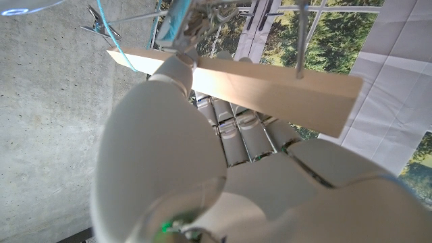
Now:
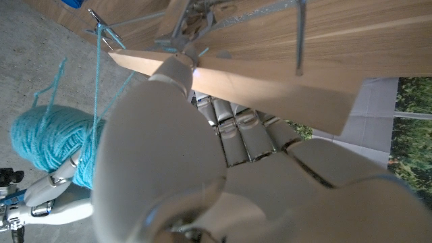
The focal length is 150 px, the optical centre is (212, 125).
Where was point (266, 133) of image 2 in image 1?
moved
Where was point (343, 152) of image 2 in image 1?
on the gripper
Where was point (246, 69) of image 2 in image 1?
moved
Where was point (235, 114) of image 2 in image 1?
moved
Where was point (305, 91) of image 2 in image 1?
moved
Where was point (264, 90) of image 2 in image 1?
moved
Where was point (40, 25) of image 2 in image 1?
out of view
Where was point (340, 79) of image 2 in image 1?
moved
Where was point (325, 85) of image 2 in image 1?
moved
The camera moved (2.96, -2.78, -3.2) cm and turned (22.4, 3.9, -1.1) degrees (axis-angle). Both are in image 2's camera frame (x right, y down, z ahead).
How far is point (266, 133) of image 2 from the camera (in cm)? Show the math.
In image 1: it moved, so can't triangulate
Depth ≈ 10.3 cm
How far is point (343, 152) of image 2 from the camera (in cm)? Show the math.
In image 1: it moves with the camera, so can't triangulate
Depth ≈ 6.0 cm
